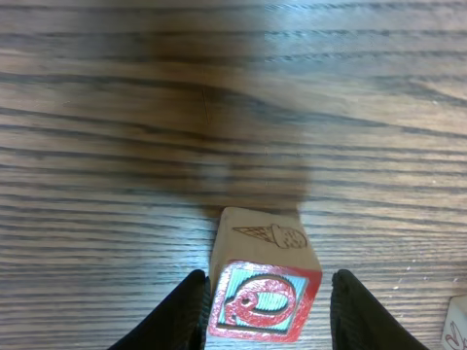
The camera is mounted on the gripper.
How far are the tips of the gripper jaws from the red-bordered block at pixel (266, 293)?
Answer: 0.6 centimeters.
